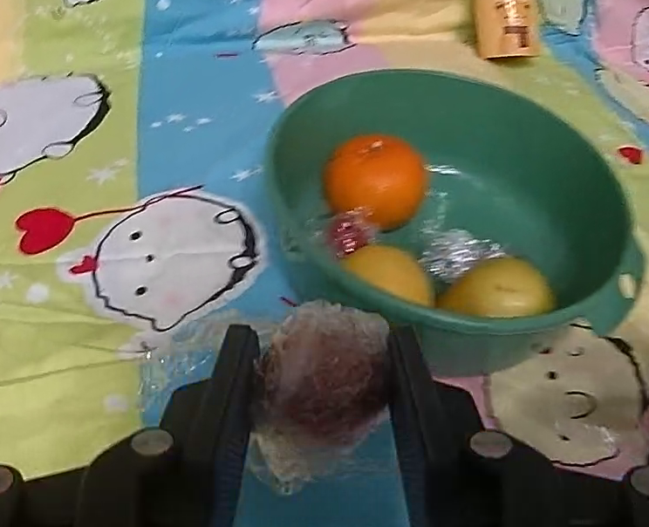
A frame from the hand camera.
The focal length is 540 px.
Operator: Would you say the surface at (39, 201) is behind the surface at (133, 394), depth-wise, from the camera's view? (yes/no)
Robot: Yes
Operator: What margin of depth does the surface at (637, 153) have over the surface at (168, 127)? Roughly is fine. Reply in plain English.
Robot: Depth difference is 6 cm.
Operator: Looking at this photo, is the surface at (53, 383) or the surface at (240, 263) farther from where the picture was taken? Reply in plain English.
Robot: The surface at (240, 263) is farther.
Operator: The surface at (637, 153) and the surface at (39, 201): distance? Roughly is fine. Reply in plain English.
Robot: Just about 52 cm.
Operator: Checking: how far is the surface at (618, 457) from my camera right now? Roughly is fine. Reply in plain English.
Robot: The depth is 24 cm.
